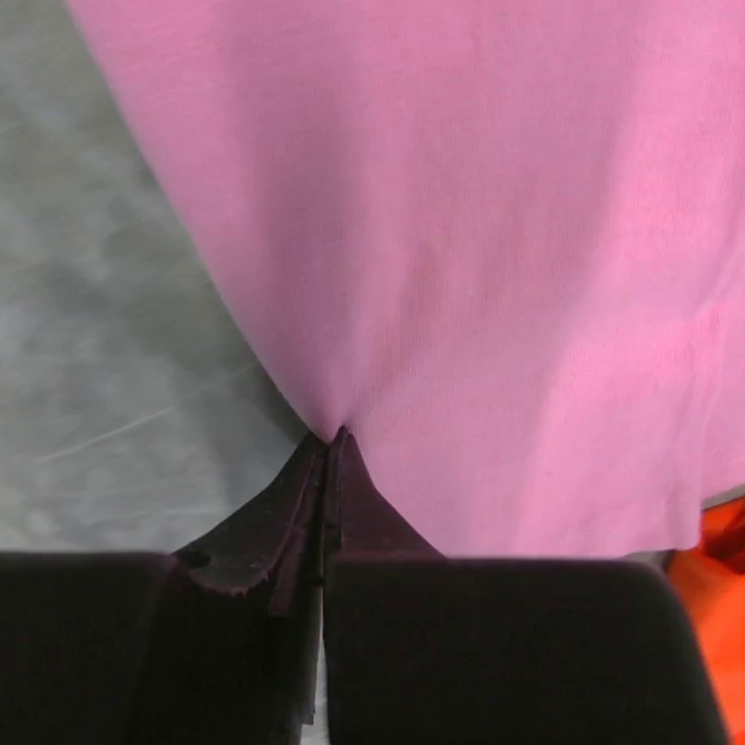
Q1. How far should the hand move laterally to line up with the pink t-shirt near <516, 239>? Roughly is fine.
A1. Approximately 4 centimeters right.

